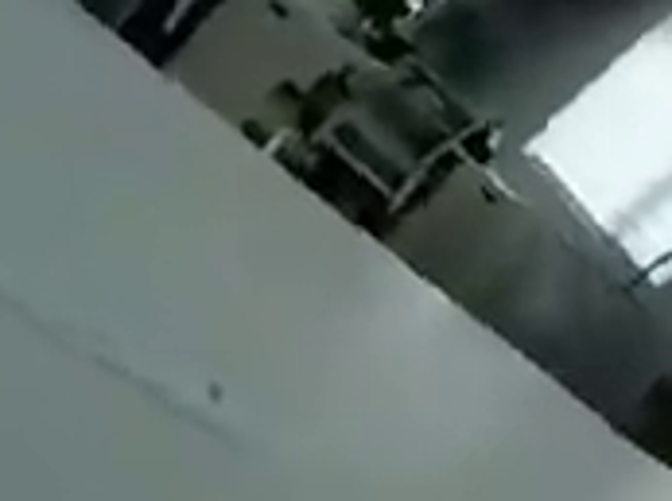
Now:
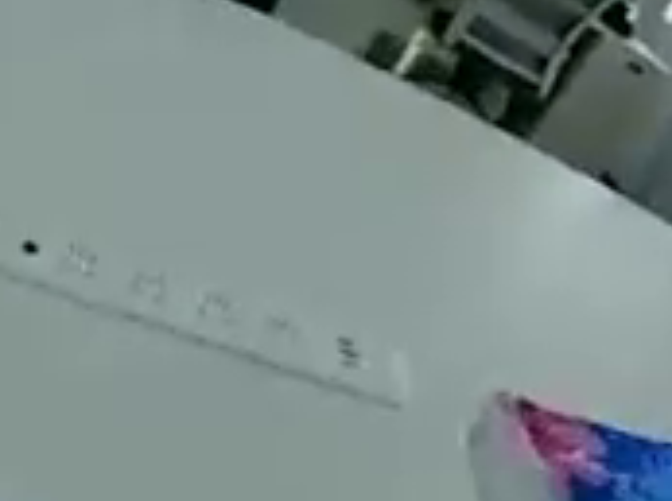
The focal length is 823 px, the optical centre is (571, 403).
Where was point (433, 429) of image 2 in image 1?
[286, 485]
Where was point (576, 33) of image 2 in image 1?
[437, 153]
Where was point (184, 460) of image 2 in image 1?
[70, 458]
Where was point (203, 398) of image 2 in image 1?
[90, 408]
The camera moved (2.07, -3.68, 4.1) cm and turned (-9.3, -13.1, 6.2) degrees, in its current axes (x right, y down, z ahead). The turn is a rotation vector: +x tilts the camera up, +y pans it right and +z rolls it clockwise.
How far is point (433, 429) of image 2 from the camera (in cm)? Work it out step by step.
Same point in image 1: (286, 485)
Lens distortion: too large to triangulate
Depth by eye ≈ 47.3 cm
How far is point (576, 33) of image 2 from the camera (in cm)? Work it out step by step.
Same point in image 1: (437, 153)
Lens distortion: too large to triangulate
Depth by eye ≈ 309.1 cm
